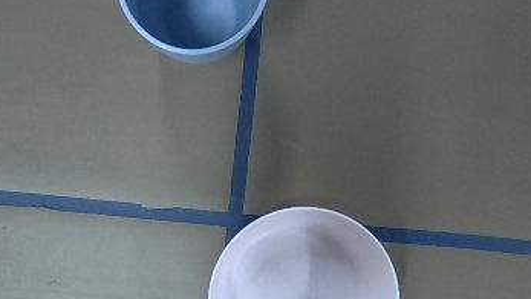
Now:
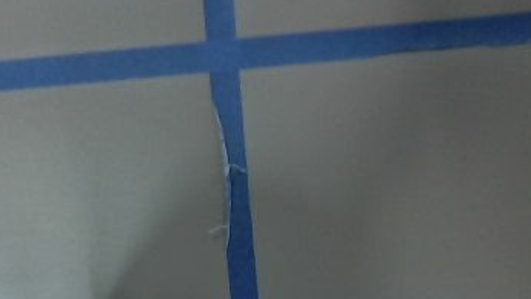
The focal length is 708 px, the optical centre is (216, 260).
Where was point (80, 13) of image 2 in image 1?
out of view
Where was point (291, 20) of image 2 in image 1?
out of view
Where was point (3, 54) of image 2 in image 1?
out of view
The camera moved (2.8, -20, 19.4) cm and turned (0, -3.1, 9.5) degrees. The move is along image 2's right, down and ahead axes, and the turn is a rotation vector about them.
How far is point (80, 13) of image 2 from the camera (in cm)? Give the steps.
Same point in image 1: out of view, so can't triangulate
Depth by eye: about 25.1 cm
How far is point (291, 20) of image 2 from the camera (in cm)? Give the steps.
Same point in image 1: out of view, so can't triangulate
Depth by eye: about 24.9 cm
